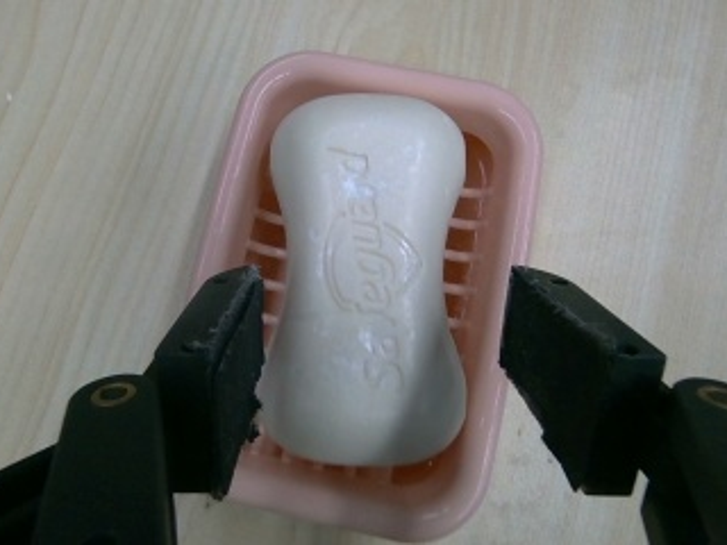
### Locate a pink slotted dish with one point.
(512, 146)

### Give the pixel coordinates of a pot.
can't see any pot

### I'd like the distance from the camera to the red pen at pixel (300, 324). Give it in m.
no red pen visible

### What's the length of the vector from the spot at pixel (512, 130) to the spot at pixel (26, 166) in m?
roughly 0.159 metres

